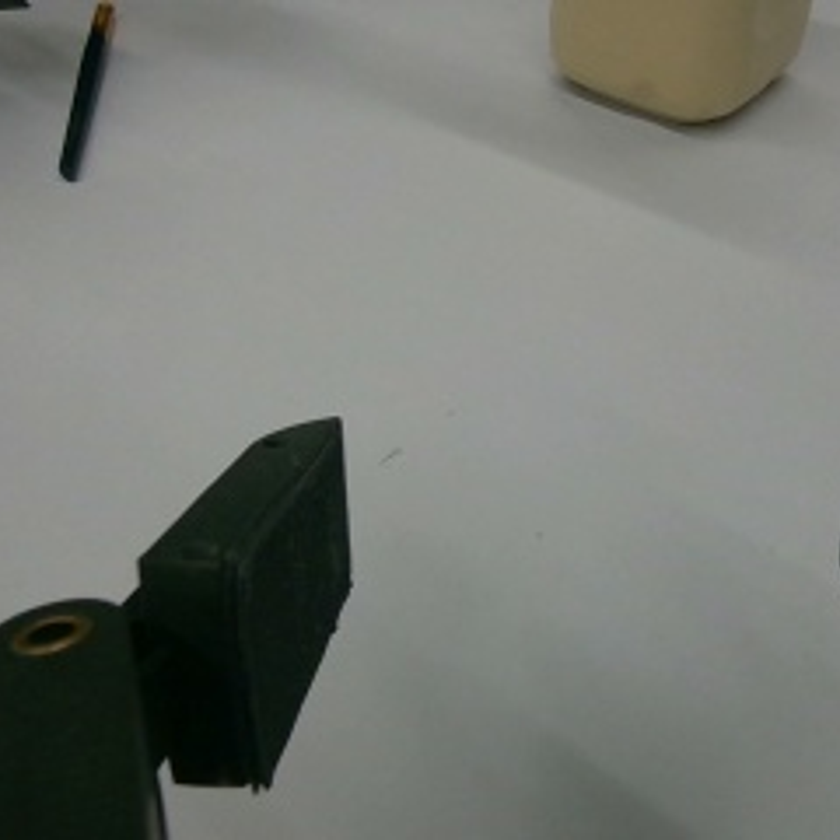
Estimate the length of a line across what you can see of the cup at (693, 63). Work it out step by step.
Real size ≈ 8.9 cm
Edges: (558, 63), (789, 63)
Size in pixels = 789 - 558 = 231 px
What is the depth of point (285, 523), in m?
0.075
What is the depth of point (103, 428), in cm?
19.0
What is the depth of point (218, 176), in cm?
26.5
